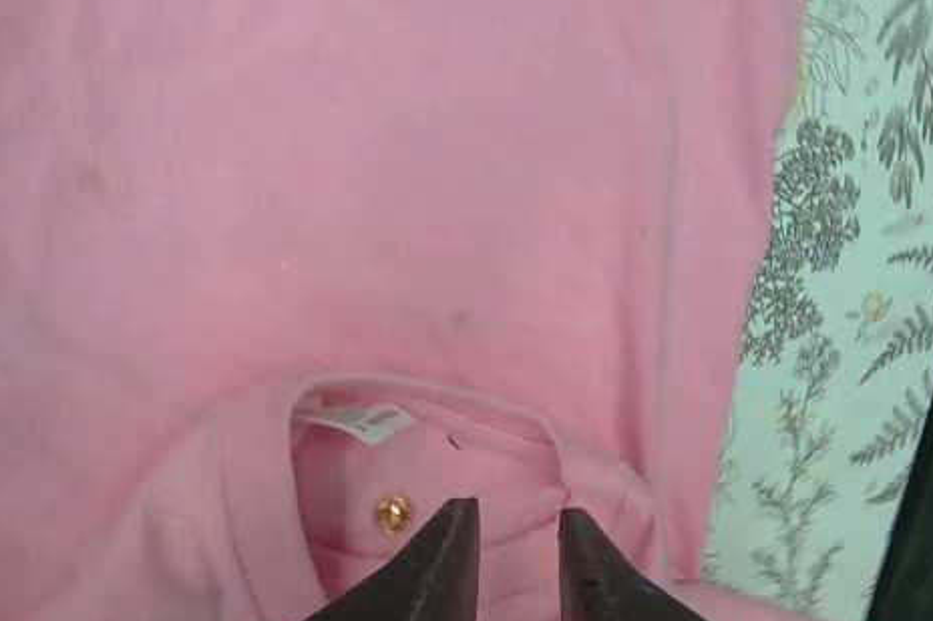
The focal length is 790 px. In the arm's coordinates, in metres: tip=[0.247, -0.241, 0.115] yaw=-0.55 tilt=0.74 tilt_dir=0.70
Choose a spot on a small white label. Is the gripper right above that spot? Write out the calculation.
Small white label: pixel (370, 423)
Where the gripper would land: (436, 430)
Offset right in the picture ≈ -0.021 m
Offset up in the picture ≈ 0.007 m
Picture right, in the arm's axes = (cos(yaw), sin(yaw)) = (cos(-0.55), sin(-0.55)) = (0.853, -0.523)
Picture up, in the arm's axes = (-sin(yaw), cos(yaw)) = (0.523, 0.853)
Move = offset right × picture right + offset up × picture up = -0.021 × (0.853, -0.523) + 0.007 × (0.523, 0.853) = (-0.014, 0.017) m
New position = tip + move = (0.247, -0.241) + (-0.014, 0.017) = (0.233, -0.224) m
Length of the move = √((-0.014)² + 0.017²) = 0.022 m
Lined up (within 0.02 m)? 0.022 ≥ 0.02, so no
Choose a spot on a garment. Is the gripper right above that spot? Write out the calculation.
Garment: pixel (224, 181)
Where the gripper would land: (436, 430)
Offset right in the picture ≈ -0.056 m
Offset up in the picture ≈ 0.070 m
Picture right, in the arm's axes = (cos(yaw), sin(yaw)) = (cos(-0.55), sin(-0.55)) = (0.853, -0.523)
Picture up, in the arm's axes = (-sin(yaw), cos(yaw)) = (0.523, 0.853)
Move = offset right × picture right + offset up × picture up = -0.056 × (0.853, -0.523) + 0.070 × (0.523, 0.853) = (-0.011, 0.089) m
New position = tip + move = (0.247, -0.241) + (-0.011, 0.089) = (0.236, -0.152) m
Length of the move = √((-0.011)² + 0.089²) = 0.090 m
Lined up (within 0.02 m)? 0.090 ≥ 0.02, so no
